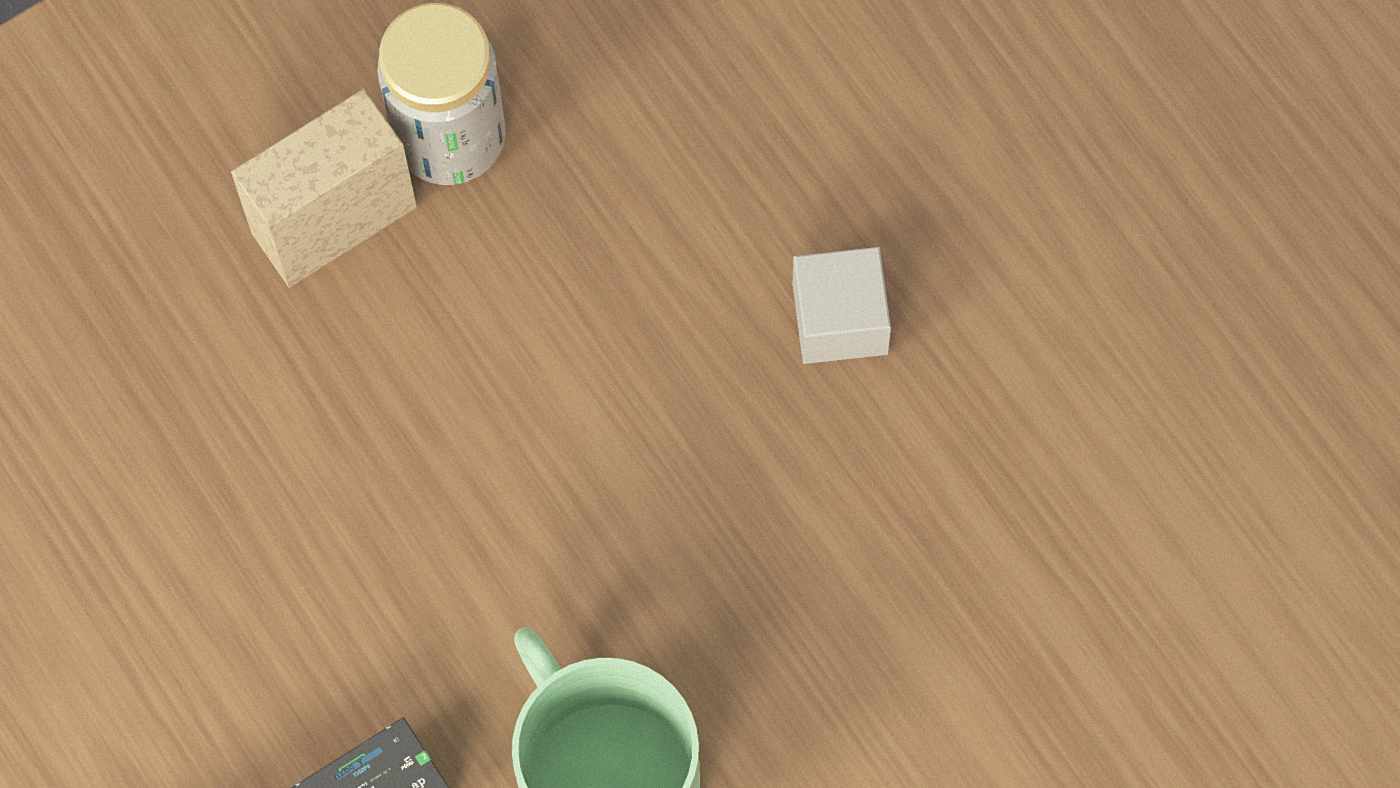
Could you work out the distance between the mug at (601,725) and the jar at (442,93)?
=> 0.33 metres
What is the direct line distance between the box at (325,187) and the block at (841,305)?
=> 0.27 metres
The mug at (601,725) — depth?
=> 1.98 metres
Depth to the box at (325,187), please.
=> 1.98 metres
How far is the jar at (442,93) from me, looking through this camera?
=> 1.97 metres
I'd like the distance from the camera to the block at (841,305).
=> 2.01 metres
The surface at (556,769) and the surface at (446,66): distance?
=> 0.36 metres
Guess how far the surface at (803,249) is from the lens.
=> 2.06 metres
